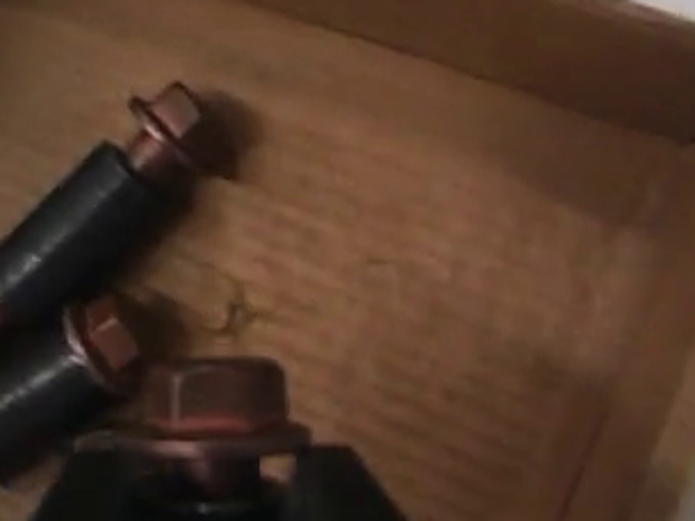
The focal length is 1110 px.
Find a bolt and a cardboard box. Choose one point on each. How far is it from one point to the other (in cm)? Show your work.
Bolt: pixel (96, 219), depth ≈ 20.0 cm
Cardboard box: pixel (502, 226), depth ≈ 19.7 cm
Difference in the image plane ≈ 7.2 cm
Depth difference = 20.0 - 19.7 = 0.3 cm
Total distance = √(difference in the image plane² + depth difference²) = √(7.2² + 0.3²) = 7.2 cm
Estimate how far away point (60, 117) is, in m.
0.223
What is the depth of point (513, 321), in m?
0.194
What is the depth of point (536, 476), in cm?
18.9
